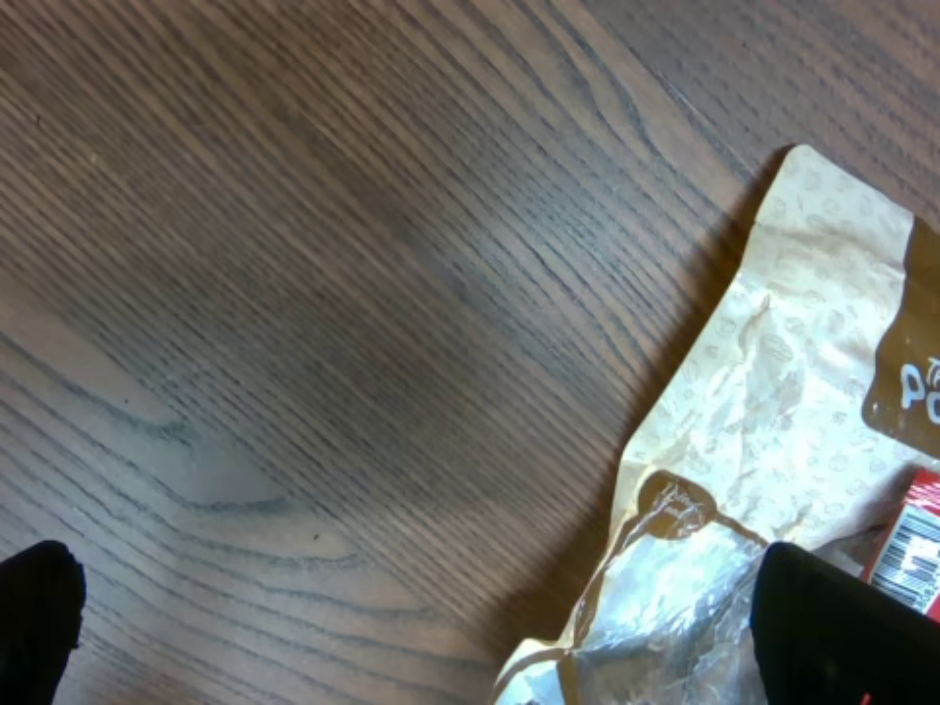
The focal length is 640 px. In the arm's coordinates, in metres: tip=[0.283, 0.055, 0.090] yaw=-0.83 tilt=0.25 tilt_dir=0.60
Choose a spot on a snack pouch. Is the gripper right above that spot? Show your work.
Snack pouch: at (846, 384)
Where the gripper would land: (391, 398)
Error right in the image ≈ 0.121 m
Error up in the image ≈ 0.012 m
Image right, in the arm's axes = (cos(yaw), sin(yaw)) = (cos(-0.83), sin(-0.83)) = (0.675, -0.738)
Image up, in the arm's axes = (-sin(yaw), cos(yaw)) = (0.738, 0.675)
Move = error right × image right + error up × image up = 0.121 × (0.675, -0.738) + 0.012 × (0.738, 0.675) = (0.091, -0.081) m
Goal = tip + move = (0.283, 0.055) + (0.091, -0.081) = (0.374, -0.026) m
Length of the move = √(0.091² + (-0.081)²) = 0.122 m
Lined up (within 0.02 m)? 0.122 ≥ 0.02, so no
